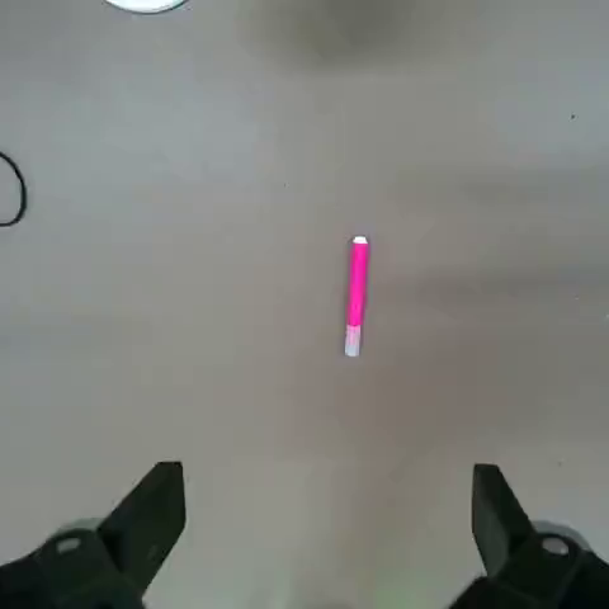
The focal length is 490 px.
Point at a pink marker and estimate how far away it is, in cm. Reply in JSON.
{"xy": [359, 253], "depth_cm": 52.1}
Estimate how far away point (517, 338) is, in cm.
56.3
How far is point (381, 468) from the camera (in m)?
0.610
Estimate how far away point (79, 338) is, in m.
0.549
